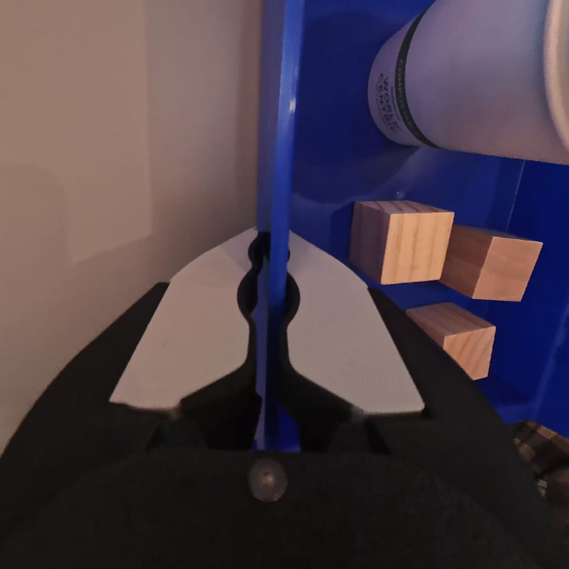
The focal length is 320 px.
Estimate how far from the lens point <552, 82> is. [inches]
The depth is 3.1 inches.
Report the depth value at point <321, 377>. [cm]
I'd estimate 7.1 centimetres.
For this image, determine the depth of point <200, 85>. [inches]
That's 5.9 inches.
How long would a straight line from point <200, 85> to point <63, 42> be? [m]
~0.060 metres
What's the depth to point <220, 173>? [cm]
I'd estimate 16.7 centimetres.
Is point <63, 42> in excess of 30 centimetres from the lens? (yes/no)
no
